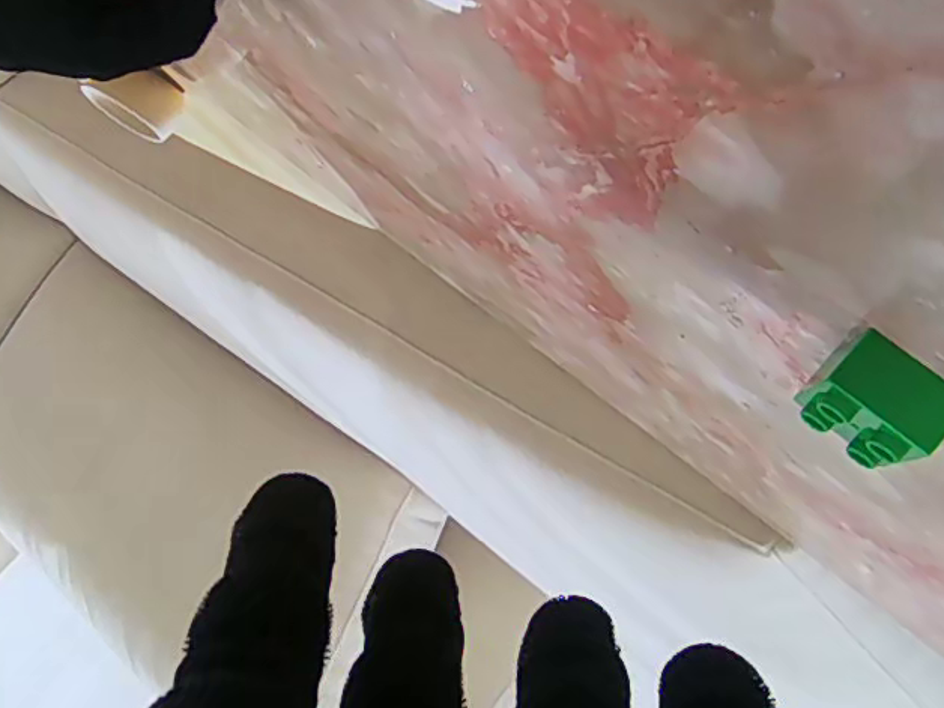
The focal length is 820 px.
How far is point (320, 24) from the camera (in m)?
0.34
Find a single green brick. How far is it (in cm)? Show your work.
Position in the image: (886, 399)
Opposite edges: (845, 451), (918, 359)
Size in pixels = √((918 - 845)² + (451 - 359)²) = 117 px
Physical size ≈ 3.4 cm
Distance = focal length × physical size / size in pixels = 820 × 3.4 / 117 = 23.8 cm
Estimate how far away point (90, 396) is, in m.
0.63
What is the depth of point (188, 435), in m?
0.60
